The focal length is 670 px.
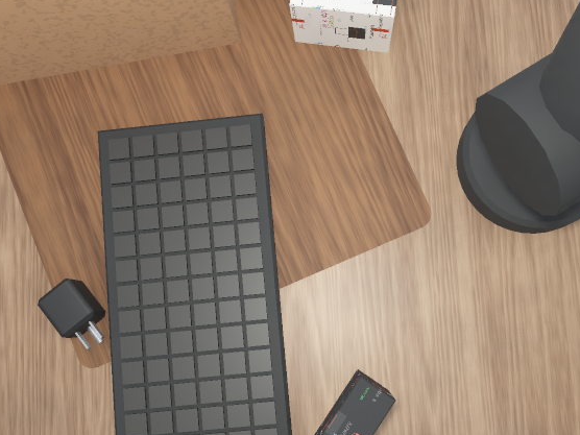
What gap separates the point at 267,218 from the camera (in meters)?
0.509

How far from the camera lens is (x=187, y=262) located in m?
0.507

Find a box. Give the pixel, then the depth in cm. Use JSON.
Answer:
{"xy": [344, 433], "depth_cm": 41.7}

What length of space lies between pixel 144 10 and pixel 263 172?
14.1 centimetres

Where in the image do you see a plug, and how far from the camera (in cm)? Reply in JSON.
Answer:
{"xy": [73, 311], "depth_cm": 49.2}

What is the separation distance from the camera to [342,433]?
1.367ft

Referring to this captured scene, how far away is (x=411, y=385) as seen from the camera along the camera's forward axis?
494 mm

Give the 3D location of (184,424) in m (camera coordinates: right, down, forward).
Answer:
(-0.077, 0.151, 0.485)

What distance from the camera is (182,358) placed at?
0.493m

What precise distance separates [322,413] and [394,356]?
0.227 feet

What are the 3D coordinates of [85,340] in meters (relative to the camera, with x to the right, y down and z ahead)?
(-0.152, 0.092, 0.498)

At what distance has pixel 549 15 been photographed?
53.3 cm

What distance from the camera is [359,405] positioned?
0.419 meters

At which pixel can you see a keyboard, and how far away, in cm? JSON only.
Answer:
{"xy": [197, 345], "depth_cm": 49.4}

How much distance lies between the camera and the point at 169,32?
51.4 cm
